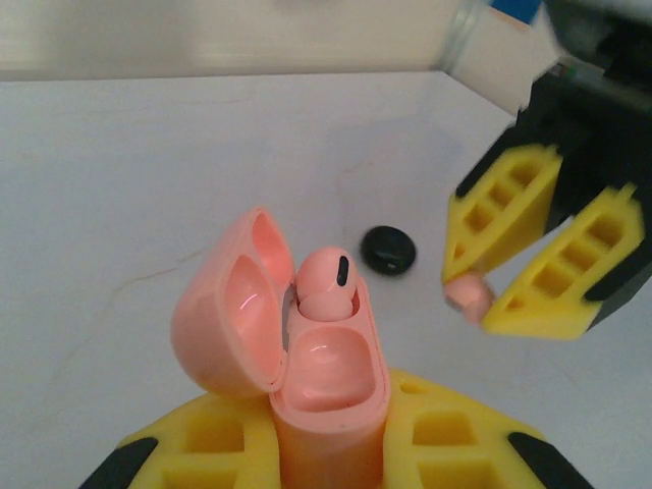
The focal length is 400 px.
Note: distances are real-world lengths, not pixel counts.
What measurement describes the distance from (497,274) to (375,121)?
0.913 feet

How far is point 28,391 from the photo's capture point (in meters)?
0.202

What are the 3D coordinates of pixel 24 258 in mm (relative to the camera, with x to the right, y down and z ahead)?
(-195, 9, 256)

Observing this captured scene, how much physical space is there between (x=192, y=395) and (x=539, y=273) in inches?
7.35

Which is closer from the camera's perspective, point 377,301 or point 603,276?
point 603,276

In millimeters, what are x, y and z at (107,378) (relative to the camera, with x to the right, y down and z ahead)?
(-120, 73, 217)

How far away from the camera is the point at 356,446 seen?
0.063 meters

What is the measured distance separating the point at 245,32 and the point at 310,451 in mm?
594

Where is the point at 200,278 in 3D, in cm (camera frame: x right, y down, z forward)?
(-2.2, 0.6, 6.8)

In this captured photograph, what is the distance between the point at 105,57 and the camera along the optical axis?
0.465m

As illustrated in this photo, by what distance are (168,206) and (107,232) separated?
53mm

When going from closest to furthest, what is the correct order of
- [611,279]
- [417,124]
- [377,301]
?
[611,279], [377,301], [417,124]

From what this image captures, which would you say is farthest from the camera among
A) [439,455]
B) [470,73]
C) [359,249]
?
[470,73]

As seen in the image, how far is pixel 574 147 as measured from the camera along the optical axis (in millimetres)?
144

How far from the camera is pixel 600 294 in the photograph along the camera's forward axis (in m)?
0.128

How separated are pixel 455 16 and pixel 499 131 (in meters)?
0.304

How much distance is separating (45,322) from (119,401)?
6.9 cm

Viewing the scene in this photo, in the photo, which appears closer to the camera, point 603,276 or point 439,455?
point 439,455

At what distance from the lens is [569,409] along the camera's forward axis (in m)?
0.284

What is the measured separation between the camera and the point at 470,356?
11.63 inches

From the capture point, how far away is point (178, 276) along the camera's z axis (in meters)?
0.279

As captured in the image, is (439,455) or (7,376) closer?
(439,455)

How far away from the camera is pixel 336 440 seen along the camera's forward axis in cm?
6.2
